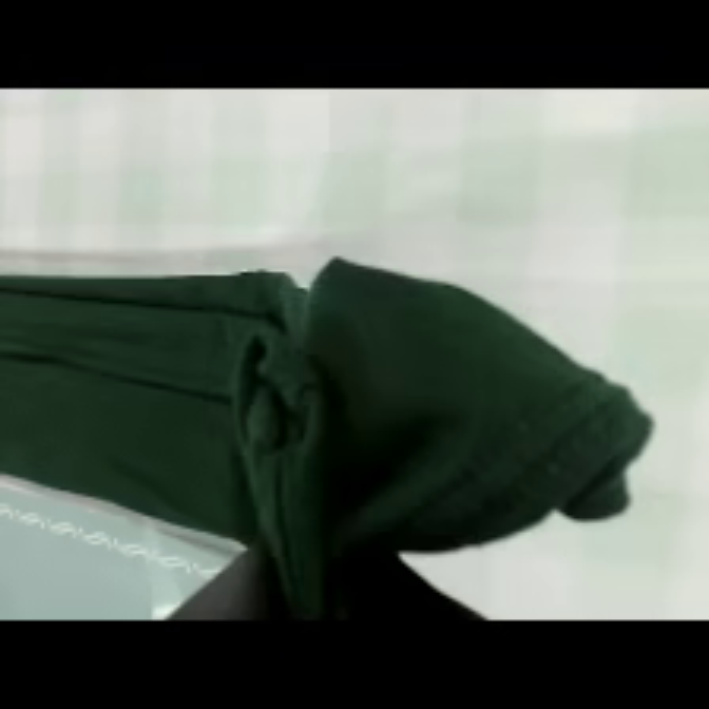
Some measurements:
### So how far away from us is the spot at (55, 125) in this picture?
519 mm

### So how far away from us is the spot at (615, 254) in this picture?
333 mm

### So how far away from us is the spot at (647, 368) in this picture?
328 mm

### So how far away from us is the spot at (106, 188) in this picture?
496 mm

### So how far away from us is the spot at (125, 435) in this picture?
481 mm

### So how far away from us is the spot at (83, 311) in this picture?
500 mm

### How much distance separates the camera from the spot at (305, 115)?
414 mm

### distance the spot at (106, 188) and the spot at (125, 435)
169 mm

